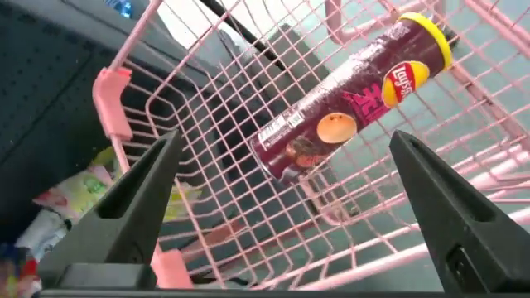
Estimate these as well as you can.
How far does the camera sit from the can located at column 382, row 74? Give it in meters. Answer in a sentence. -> The can located at column 382, row 74 sits 0.263 meters from the camera.
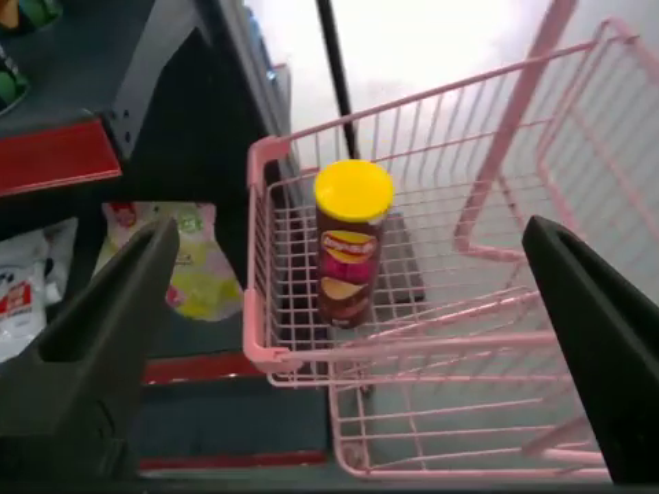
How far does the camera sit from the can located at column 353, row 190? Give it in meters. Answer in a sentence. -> The can located at column 353, row 190 sits 0.388 meters from the camera.
